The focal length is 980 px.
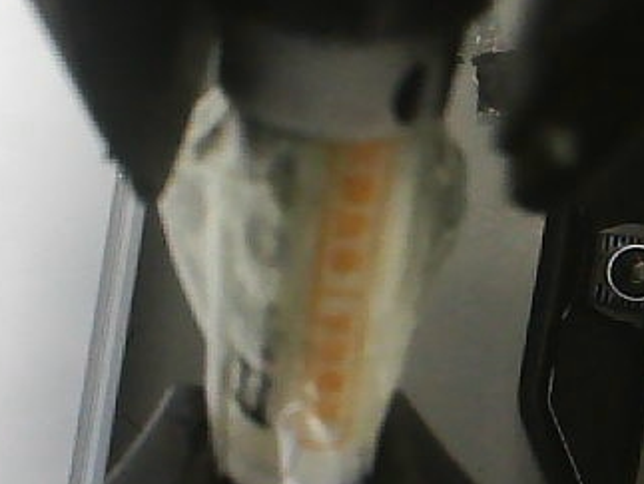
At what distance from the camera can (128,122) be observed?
3.01 inches

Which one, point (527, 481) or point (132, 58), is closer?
point (132, 58)

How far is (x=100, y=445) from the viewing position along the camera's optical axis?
0.413 metres

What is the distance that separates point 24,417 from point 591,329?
663 mm

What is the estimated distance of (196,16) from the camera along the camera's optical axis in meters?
0.068

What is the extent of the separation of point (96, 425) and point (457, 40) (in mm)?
368

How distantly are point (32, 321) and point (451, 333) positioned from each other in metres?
0.740

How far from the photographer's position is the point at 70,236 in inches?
15.33

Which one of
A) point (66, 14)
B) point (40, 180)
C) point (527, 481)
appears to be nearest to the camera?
point (66, 14)

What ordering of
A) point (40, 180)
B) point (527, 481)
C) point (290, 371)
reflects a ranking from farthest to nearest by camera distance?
point (527, 481) → point (40, 180) → point (290, 371)

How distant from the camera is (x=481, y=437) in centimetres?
106.6

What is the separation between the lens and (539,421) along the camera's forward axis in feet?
3.350

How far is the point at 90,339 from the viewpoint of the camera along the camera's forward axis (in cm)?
40.4

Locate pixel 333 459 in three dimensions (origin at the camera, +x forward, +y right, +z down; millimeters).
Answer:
(94, 1, 21)

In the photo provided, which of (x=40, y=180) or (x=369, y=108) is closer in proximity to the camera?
(x=369, y=108)

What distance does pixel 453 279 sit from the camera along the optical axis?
107.2 cm

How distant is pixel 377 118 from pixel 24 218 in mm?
323

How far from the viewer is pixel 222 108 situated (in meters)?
0.075

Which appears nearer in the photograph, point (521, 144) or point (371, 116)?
point (371, 116)

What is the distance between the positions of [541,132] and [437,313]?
99.6 centimetres

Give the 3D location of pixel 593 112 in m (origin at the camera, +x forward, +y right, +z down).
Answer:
(0.083, 0.023, -0.011)

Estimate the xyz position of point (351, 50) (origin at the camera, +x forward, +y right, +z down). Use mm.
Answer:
(66, 2, -13)

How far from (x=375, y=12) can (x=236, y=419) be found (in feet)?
0.147
